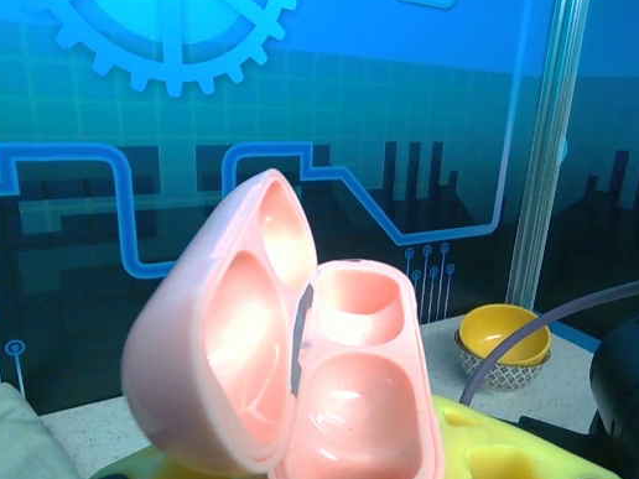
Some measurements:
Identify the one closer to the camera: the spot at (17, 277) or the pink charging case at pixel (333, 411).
pink charging case at pixel (333, 411)

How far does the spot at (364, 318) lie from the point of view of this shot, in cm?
8.3

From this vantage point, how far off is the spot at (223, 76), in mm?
548

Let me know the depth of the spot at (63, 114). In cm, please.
48.5

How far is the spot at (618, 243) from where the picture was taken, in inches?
28.5

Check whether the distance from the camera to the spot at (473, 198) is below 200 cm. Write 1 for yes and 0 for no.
1

